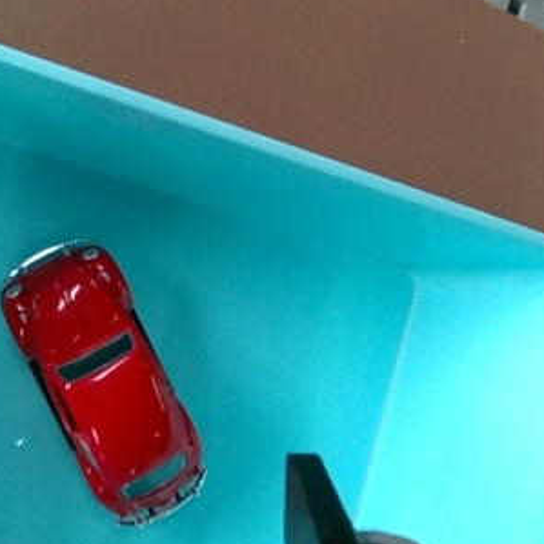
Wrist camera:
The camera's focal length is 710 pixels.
Sorting the image centre and the toy by x descending, which comes first, the object or the centre?
The centre.
Left or right: which direction should I push the box seen at 492,382 to widen its gap from the photo's centre line?
Right.
If this photo were mirrored side-to-side, on which side of centre would the box seen at 492,382 be: right or left?
Left.
